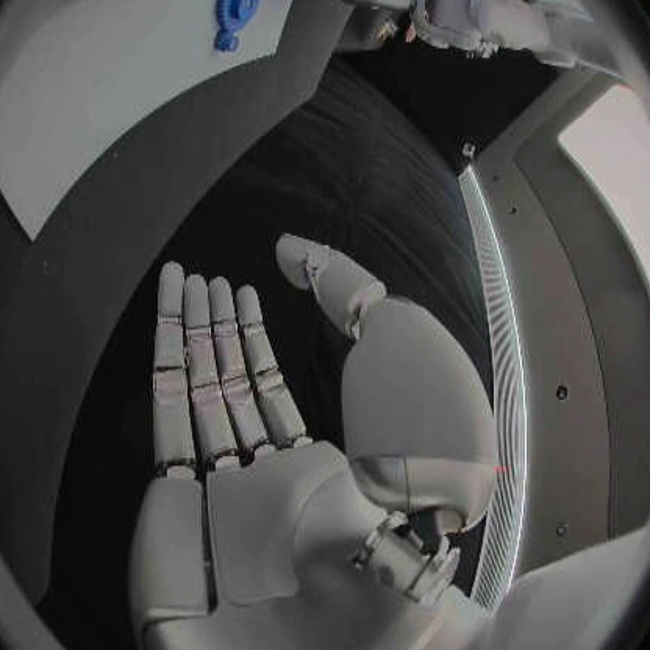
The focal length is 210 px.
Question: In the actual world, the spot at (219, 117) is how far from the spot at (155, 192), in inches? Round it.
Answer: Best guess: 5 in.

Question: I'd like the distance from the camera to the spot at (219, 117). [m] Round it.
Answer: Looks like 0.23 m.

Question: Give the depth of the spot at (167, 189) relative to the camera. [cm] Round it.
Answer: Looks like 21 cm.

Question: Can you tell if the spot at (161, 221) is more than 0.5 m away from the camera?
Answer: No.

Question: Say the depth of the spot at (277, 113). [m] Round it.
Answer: About 0.43 m from the camera.

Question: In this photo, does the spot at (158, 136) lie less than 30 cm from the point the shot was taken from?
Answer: Yes.

